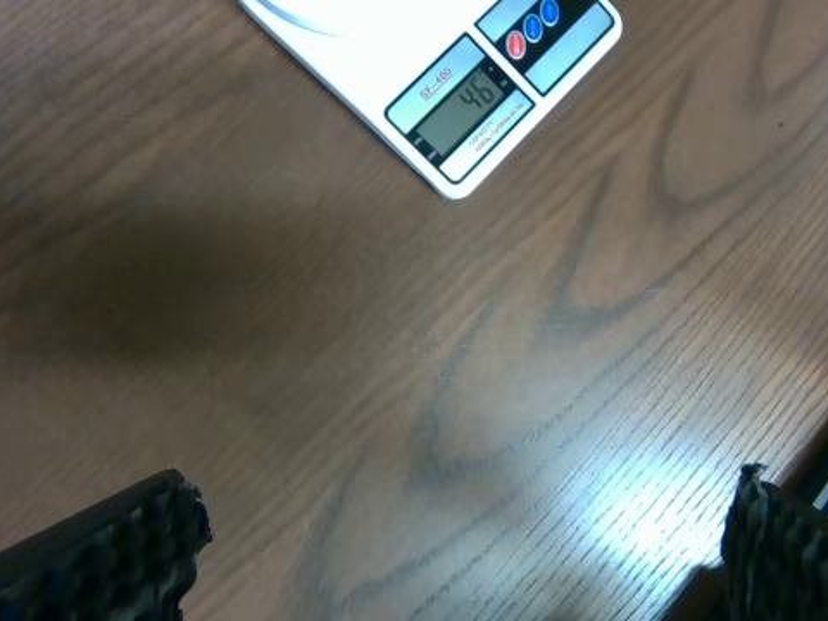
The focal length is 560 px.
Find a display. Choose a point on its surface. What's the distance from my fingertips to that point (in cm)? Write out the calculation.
Where the fingertips would meet: at (464, 509), depth ≈ 9.5 cm
Display: at (475, 97), depth ≈ 30.7 cm
Forward = object depth - fingertip depth = 30.7 - 9.5 = 21.2 cm
Right of the fingertips ≈ 0.4 cm
Down from the fingertips ≈ -15.1 cm
Total distance = sqrt(forward^2 + right^2 + down^2) = sqrt(21.2^2 + 0.4^2 + (-15.1)^2) = 26.0 cm
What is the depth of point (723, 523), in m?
0.316
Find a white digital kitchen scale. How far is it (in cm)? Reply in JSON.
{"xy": [452, 69], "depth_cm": 30.6}
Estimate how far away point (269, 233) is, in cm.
30.3
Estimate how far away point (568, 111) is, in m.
0.333
